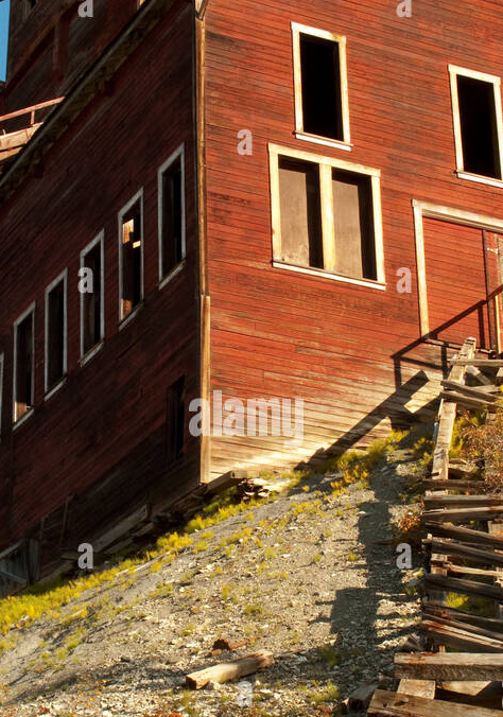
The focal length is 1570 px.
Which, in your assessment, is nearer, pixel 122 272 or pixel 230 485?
pixel 230 485

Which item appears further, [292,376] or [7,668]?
[292,376]

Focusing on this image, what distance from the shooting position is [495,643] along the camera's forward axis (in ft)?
41.4

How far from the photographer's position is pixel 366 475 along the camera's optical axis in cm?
2165

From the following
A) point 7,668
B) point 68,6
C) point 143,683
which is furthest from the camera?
point 68,6

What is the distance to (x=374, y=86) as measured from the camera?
27.6m

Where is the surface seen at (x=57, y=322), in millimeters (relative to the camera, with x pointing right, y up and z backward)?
(-3614, 658, -29450)

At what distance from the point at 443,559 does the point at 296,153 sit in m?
11.5

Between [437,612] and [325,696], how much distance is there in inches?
69.7

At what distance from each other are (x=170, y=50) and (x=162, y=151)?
1791 millimetres

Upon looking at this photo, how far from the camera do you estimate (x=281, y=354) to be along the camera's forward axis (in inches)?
957

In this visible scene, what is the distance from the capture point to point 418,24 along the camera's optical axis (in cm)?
2875

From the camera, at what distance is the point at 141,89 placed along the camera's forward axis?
27844 millimetres

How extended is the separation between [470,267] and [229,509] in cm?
713

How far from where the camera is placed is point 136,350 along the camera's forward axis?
84.9ft

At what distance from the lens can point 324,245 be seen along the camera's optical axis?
25.5 m

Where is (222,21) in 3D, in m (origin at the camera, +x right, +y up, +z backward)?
(-0.48, 5.55, -26.45)

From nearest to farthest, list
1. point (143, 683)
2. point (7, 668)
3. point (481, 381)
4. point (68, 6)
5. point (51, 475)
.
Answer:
point (143, 683) → point (7, 668) → point (481, 381) → point (51, 475) → point (68, 6)

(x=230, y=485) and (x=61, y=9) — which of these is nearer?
(x=230, y=485)

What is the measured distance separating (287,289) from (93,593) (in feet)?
19.5

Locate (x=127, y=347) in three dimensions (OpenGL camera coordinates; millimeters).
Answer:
(-2053, 181, -26180)

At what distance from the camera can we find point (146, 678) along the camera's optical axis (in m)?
16.5

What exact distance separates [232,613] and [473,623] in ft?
16.1
